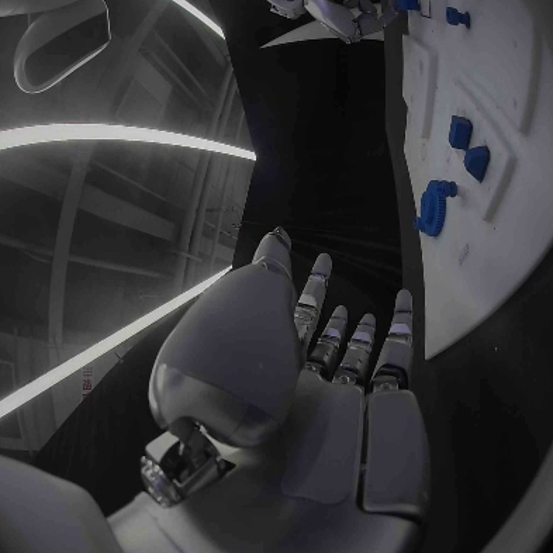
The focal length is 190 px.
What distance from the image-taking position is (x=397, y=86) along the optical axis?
304mm

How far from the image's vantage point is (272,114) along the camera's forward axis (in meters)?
1.334

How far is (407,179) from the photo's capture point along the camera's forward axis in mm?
312

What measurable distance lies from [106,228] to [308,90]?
7.072 feet

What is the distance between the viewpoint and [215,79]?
2424 millimetres

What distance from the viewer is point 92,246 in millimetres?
1366

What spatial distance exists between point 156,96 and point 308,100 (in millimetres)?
2014

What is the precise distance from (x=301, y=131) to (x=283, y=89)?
0.318 metres

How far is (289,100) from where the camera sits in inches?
46.11

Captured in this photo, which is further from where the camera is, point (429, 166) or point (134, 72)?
point (134, 72)

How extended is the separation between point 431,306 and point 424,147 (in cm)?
17.3

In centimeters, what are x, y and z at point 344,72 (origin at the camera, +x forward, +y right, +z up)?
(85.4, 43.1, 96.8)

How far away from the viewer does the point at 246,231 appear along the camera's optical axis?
5.209ft

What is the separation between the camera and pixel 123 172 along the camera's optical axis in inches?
59.79

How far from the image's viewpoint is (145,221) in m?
1.730

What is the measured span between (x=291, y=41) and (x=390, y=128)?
91.4cm

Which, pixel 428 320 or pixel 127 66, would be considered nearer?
pixel 428 320

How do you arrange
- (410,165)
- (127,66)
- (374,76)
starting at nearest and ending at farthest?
(410,165), (374,76), (127,66)

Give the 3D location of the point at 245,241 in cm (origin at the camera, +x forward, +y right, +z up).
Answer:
(157.4, -25.8, 23.5)

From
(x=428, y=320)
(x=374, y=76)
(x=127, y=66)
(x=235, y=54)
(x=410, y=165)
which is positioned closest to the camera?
(x=428, y=320)

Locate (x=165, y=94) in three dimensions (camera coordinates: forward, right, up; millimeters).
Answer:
(1774, -1440, 1882)

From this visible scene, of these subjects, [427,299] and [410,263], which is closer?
[427,299]

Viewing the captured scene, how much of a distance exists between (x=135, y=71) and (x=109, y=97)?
449 millimetres
